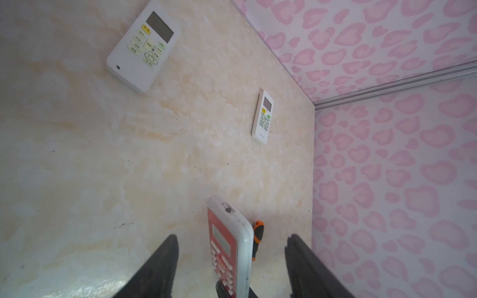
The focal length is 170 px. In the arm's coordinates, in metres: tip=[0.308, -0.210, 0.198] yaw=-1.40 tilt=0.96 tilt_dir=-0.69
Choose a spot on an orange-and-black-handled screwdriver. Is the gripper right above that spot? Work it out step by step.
Orange-and-black-handled screwdriver: pixel (259, 227)
Spot straight below the gripper: (125, 200)
Error right in the picture ≈ 0.268 m
Error up in the picture ≈ -0.091 m
Picture right, in the arm's axes = (cos(yaw), sin(yaw)) = (cos(-1.40), sin(-1.40)) = (0.170, -0.985)
Picture up, in the arm's axes = (-sin(yaw), cos(yaw)) = (0.985, 0.170)
Move = error right * picture right + error up * picture up = 0.268 * (0.170, -0.985) + (-0.091) * (0.985, 0.170) = (-0.044, -0.279) m
Target = tip + move = (0.308, -0.210) + (-0.044, -0.279) = (0.264, -0.489) m
Length of the move = sqrt((-0.044)^2 + (-0.279)^2) = 0.282 m
Lined up (within 0.02 m)? 0.282 >= 0.02, so no
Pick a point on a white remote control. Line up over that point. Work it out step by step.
White remote control: pixel (260, 129)
Spot straight below the gripper: (125, 200)
Error right in the picture ≈ 0.286 m
Error up in the picture ≈ 0.128 m
Picture right, in the arm's axes = (cos(yaw), sin(yaw)) = (cos(-1.40), sin(-1.40)) = (0.170, -0.985)
Picture up, in the arm's axes = (-sin(yaw), cos(yaw)) = (0.985, 0.170)
Move = error right * picture right + error up * picture up = 0.286 * (0.170, -0.985) + 0.128 * (0.985, 0.170) = (0.175, -0.260) m
Target = tip + move = (0.308, -0.210) + (0.175, -0.260) = (0.483, -0.470) m
Length of the move = sqrt(0.175^2 + (-0.260)^2) = 0.313 m
Lined up already (within 0.02 m)? 0.313 >= 0.02, so no
